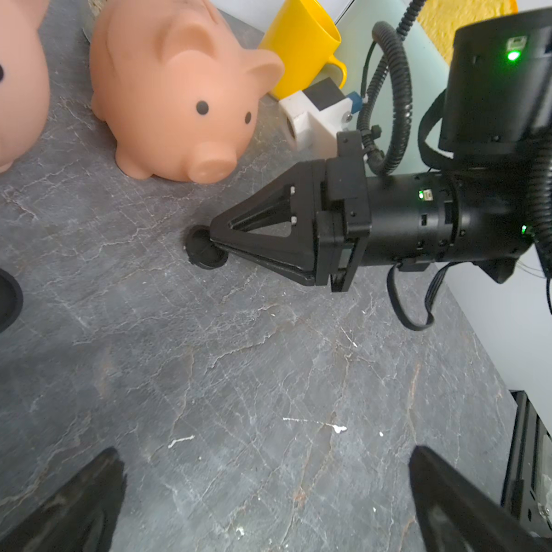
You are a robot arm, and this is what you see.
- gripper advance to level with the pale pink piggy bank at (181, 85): 0.140 metres
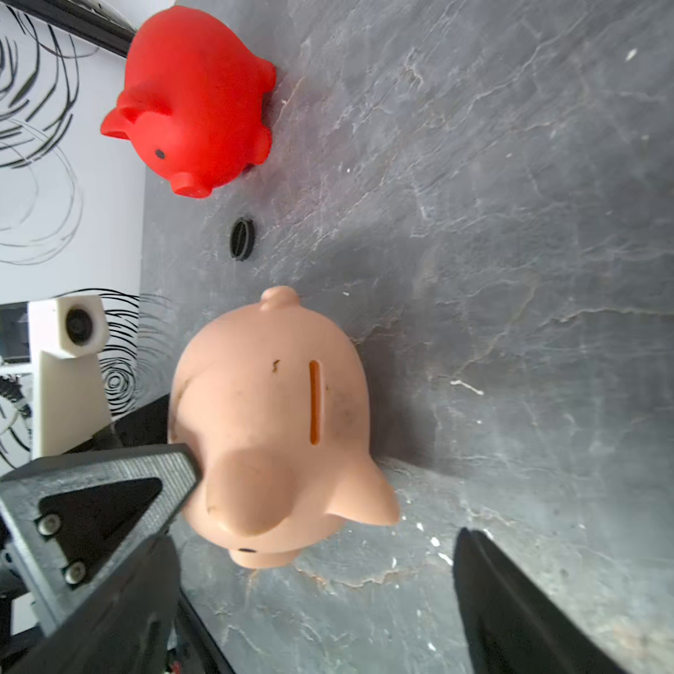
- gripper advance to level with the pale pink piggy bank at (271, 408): 0.057 metres
